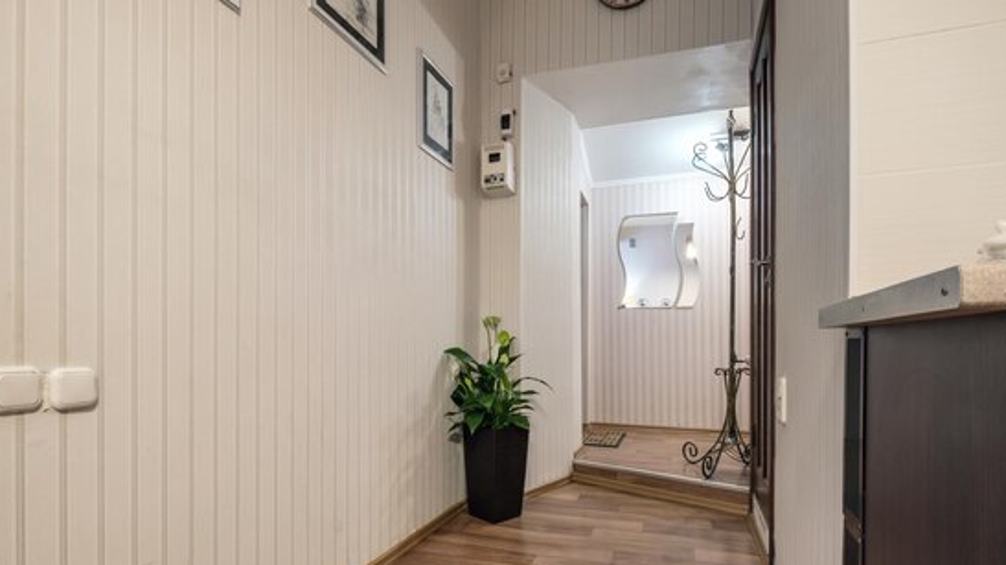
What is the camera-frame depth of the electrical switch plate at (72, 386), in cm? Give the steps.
Edges: (46, 390), (98, 390)
Physical size across the line of sight ≈ 11.0 cm
Apparent size = 98 − 46 = 52 px
Focal length ≈ 510 px
Depth = focal length × physical size / apparent size = 510 × 11.0 / 52 = 107.9 cm
